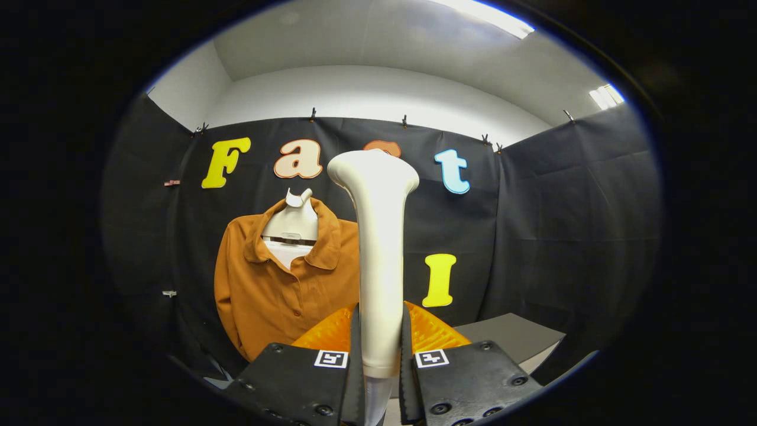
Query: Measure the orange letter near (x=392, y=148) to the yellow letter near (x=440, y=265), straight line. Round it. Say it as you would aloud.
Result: Twenty-seven inches
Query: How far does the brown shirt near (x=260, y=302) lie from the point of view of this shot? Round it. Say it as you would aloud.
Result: Thirteen inches
